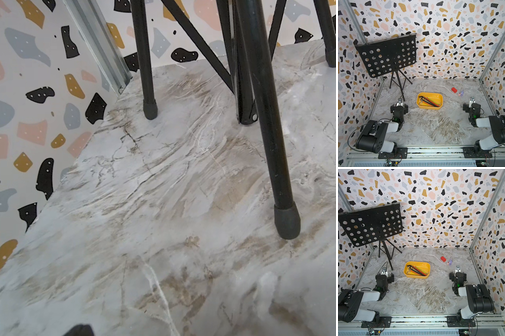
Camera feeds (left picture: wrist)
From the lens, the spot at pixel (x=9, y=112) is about 375 mm away.
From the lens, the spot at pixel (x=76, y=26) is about 470 mm away.
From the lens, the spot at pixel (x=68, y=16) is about 457 mm away.
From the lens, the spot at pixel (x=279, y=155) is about 159 mm away.
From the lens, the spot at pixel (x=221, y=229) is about 208 mm away.
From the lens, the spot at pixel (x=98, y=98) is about 507 mm away.
